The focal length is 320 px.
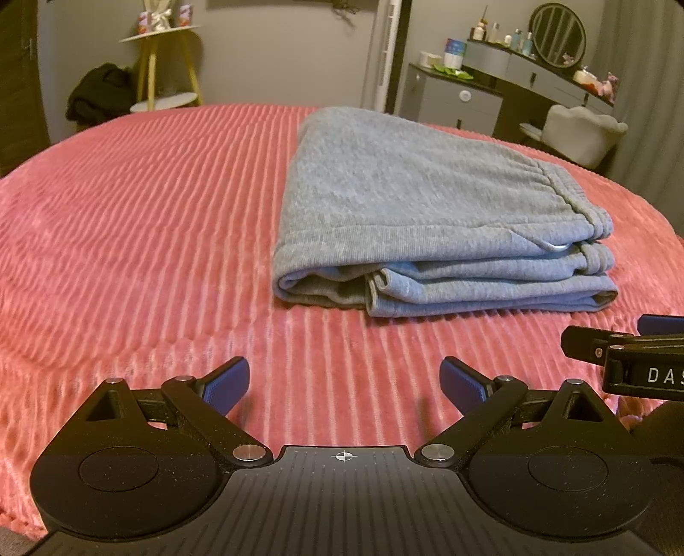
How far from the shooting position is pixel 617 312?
25.5 cm

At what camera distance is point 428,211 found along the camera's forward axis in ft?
0.82

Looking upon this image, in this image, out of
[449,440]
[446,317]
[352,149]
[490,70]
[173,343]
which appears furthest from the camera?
[490,70]

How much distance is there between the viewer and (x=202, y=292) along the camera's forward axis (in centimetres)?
22.0

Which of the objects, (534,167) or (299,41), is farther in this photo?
(299,41)

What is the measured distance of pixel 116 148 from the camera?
37.6 centimetres

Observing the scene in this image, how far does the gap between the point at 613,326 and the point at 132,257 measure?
1.557 ft

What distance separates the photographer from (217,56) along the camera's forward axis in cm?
138.0

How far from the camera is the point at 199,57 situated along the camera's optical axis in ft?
4.47

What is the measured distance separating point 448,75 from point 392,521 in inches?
67.79

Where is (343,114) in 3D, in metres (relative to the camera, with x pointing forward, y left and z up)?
(0.319, 0.004, 0.194)

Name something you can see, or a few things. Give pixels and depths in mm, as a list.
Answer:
- pink ribbed bedspread (128, 223): 260 mm

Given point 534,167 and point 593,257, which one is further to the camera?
point 534,167

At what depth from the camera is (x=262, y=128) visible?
1.448 feet

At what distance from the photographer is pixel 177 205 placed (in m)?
0.29

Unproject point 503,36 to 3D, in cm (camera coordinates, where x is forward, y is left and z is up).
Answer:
(123.7, -90.6, 145.5)

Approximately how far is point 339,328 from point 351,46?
1864 mm

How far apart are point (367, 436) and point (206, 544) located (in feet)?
0.45
